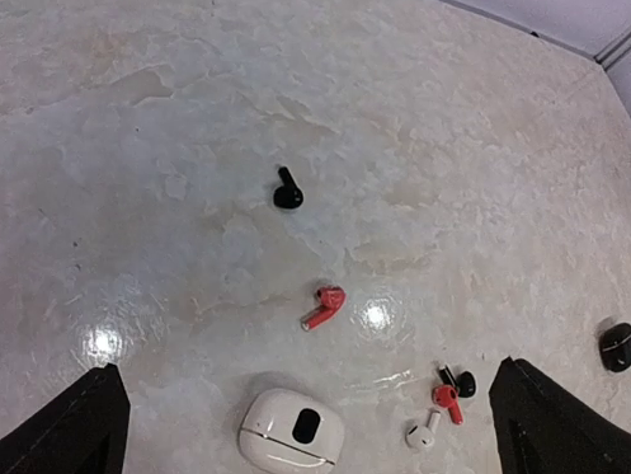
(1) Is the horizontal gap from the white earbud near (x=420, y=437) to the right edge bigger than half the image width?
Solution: No
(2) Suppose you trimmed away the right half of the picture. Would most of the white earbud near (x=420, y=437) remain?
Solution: No
